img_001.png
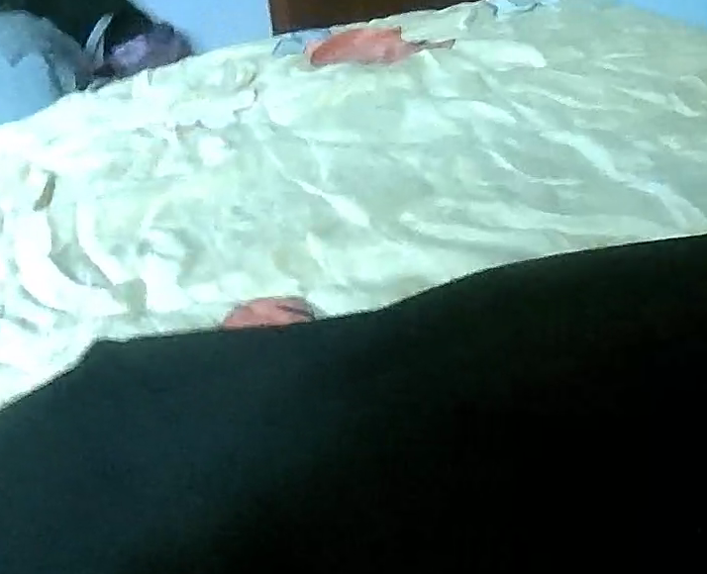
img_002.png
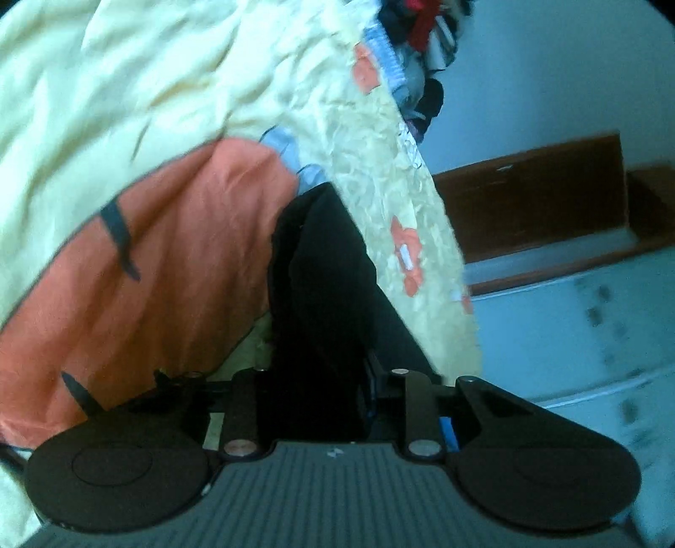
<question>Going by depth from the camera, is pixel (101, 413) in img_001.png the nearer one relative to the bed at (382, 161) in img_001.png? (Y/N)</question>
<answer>Y</answer>
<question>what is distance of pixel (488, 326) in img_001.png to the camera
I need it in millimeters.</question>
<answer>About 181 mm</answer>
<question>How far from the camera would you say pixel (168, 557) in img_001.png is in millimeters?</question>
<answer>About 148 mm</answer>
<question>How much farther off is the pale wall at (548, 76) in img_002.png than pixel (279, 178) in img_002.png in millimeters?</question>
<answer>About 1378 mm</answer>
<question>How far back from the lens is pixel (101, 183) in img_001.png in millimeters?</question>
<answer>About 413 mm</answer>
